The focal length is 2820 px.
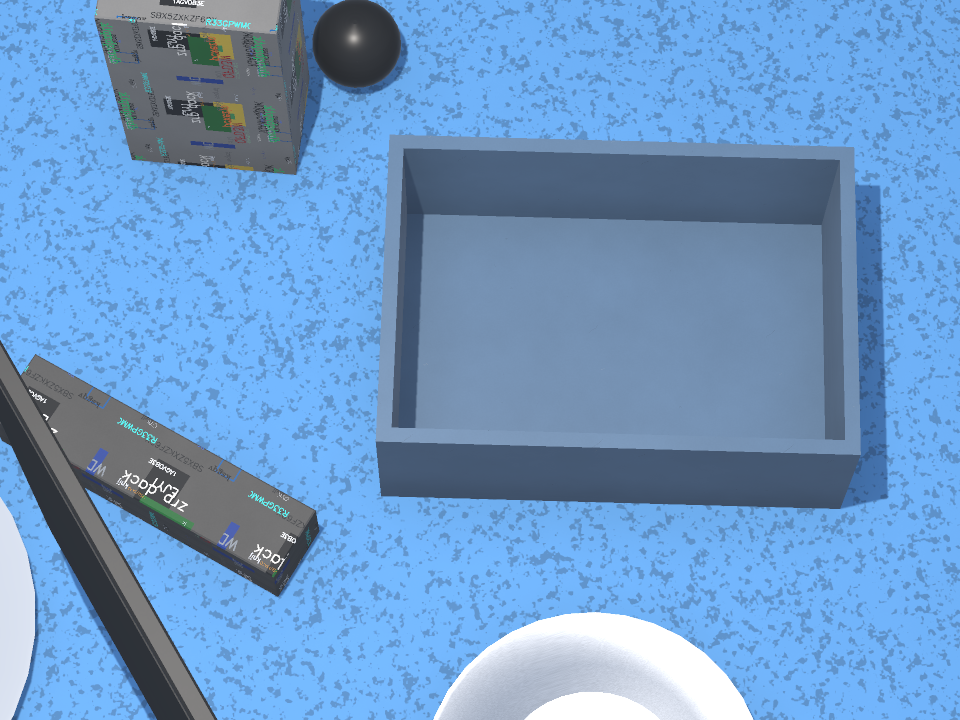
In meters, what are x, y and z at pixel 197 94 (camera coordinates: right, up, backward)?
(-0.154, 0.144, -1.532)

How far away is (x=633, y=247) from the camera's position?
1597mm

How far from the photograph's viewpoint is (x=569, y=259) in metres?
1.595

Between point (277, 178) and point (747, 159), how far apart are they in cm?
27.7

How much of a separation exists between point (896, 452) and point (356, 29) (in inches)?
15.16

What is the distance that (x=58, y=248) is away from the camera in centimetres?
160.0

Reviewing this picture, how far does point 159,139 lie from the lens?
1.590 m

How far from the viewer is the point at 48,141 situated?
1.625 metres

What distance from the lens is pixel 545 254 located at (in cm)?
159.6

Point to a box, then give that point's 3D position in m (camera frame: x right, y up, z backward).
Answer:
(173,480), at (-0.164, -0.065, -1.510)

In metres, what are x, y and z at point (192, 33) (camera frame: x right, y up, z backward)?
(-0.150, 0.170, -1.465)

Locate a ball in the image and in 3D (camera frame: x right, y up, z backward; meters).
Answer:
(356,43), at (-0.070, 0.179, -1.594)

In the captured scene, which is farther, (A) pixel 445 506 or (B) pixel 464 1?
(B) pixel 464 1

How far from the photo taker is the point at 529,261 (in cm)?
159.4

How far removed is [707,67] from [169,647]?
2.407 feet

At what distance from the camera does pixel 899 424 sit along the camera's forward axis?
1.562 m

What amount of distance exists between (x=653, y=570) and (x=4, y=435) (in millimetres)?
362

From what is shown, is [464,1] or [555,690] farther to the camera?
[464,1]
